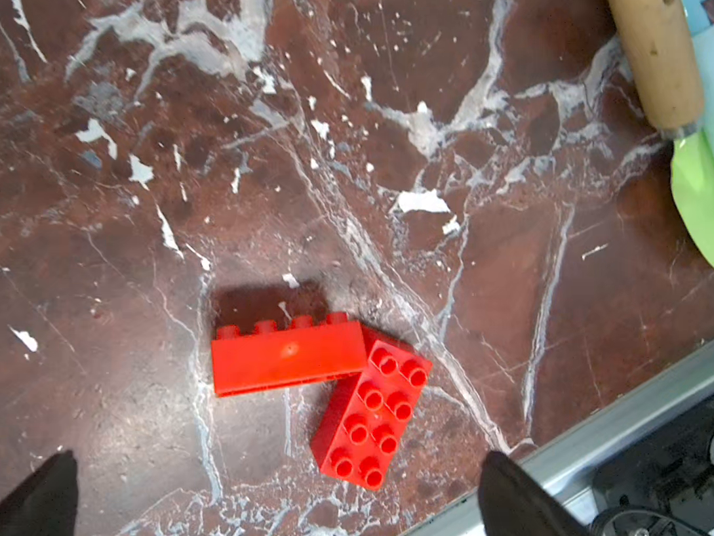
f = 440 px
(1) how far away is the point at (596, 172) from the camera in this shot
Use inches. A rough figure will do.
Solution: 10 inches.
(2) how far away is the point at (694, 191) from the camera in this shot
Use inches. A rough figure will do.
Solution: 11 inches.
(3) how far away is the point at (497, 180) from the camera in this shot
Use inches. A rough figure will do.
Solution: 9 inches.
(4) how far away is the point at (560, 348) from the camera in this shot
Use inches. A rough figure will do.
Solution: 11 inches.
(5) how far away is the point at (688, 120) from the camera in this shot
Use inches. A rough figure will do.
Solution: 10 inches.
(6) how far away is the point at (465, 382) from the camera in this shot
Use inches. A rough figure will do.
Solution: 10 inches.
